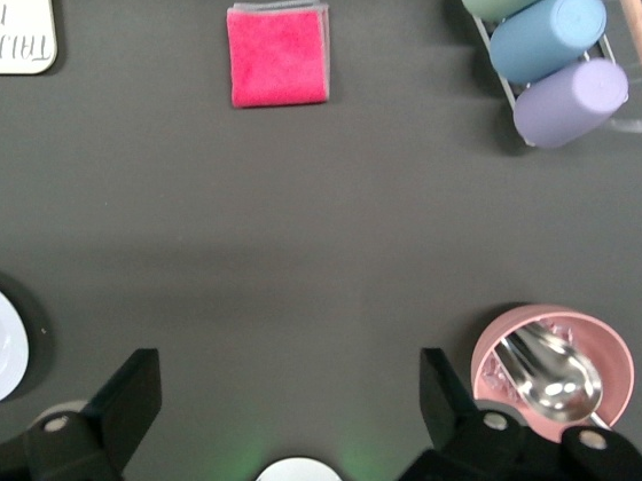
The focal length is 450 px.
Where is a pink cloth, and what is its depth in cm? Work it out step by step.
Pixel: (278, 40)
Edges: (276, 2), (282, 104)
Apparent size = √((282 − 276)² + (104 − 2)²) = 102 px
True size ≈ 12.2 cm
Depth = focal length × true size / apparent size = 450 × 12.2 / 102 = 53.8 cm
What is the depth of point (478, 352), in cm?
57.4
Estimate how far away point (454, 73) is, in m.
0.554
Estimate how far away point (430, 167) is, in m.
0.581
